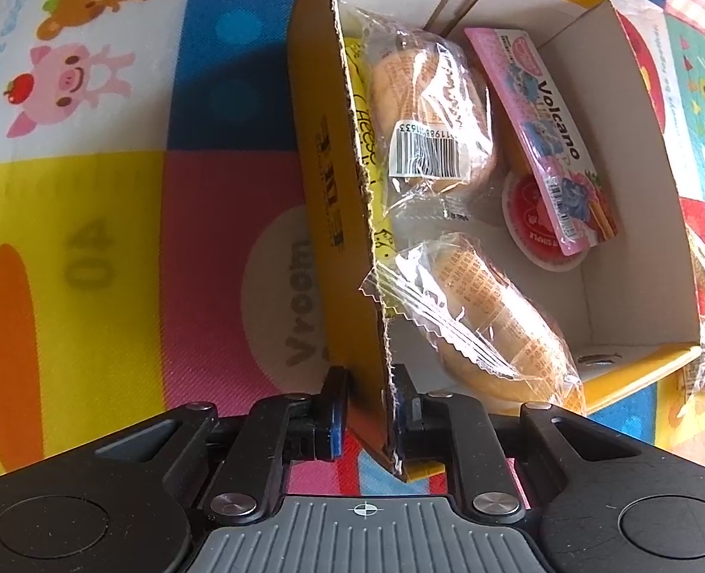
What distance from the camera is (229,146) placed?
1.202 ft

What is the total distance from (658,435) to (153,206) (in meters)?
0.629

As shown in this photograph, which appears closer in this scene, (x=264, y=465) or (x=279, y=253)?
(x=264, y=465)

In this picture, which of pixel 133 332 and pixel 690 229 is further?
pixel 690 229

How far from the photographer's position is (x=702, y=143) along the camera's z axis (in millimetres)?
555

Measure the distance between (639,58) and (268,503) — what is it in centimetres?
76.0

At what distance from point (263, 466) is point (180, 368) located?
29.2 centimetres

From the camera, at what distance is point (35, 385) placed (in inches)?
11.91

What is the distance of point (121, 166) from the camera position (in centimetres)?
34.2

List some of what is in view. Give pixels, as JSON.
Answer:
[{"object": "pink Volcano packet", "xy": [541, 137]}]

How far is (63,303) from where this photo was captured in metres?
0.318

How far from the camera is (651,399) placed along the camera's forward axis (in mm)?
461

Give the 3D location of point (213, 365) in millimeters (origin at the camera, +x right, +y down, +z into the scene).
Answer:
(-111, 63, 345)

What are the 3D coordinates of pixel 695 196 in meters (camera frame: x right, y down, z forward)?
(0.521, -0.134, 0.529)

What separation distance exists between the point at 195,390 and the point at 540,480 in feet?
1.017

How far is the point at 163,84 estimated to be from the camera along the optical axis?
35.7 cm

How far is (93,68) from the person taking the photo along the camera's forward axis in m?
0.342
